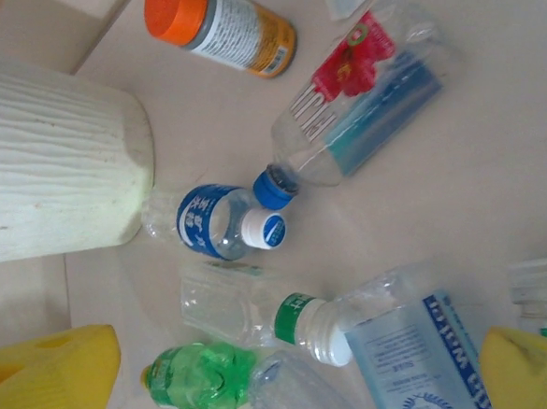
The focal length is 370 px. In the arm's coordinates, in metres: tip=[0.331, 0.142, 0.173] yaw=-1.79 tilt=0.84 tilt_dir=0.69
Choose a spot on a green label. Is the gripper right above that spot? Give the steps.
Green label: pixel (291, 317)
Where the gripper would land: (480, 272)
Error right in the image: about -0.108 m
Error up in the image: about -0.037 m
Image right, in the arm's axes = (cos(yaw), sin(yaw)) = (cos(-1.79), sin(-1.79)) = (-0.217, -0.976)
Image up, in the arm's axes = (-sin(yaw), cos(yaw)) = (0.976, -0.217)
Move = error right * image right + error up * image up = -0.108 * (-0.217, -0.976) + (-0.037) * (0.976, -0.217) = (-0.013, 0.113) m
New position = tip + move = (0.331, 0.142) + (-0.013, 0.113) = (0.318, 0.255) m
Length of the move = sqrt((-0.013)^2 + 0.113^2) = 0.114 m
Lined up (within 0.02 m)? 0.114 >= 0.02, so no
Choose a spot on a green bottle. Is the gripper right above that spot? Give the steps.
Green bottle: pixel (198, 376)
Where the gripper would land: (480, 272)
Error right in the image: about -0.211 m
Error up in the image: about -0.107 m
Image right, in the arm's axes = (cos(yaw), sin(yaw)) = (cos(-1.79), sin(-1.79)) = (-0.217, -0.976)
Image up, in the arm's axes = (-sin(yaw), cos(yaw)) = (0.976, -0.217)
Move = error right * image right + error up * image up = -0.211 * (-0.217, -0.976) + (-0.107) * (0.976, -0.217) = (-0.059, 0.229) m
New position = tip + move = (0.331, 0.142) + (-0.059, 0.229) = (0.272, 0.371) m
Length of the move = sqrt((-0.059)^2 + 0.229^2) = 0.236 m
Lined up (within 0.02 m)? 0.236 >= 0.02, so no
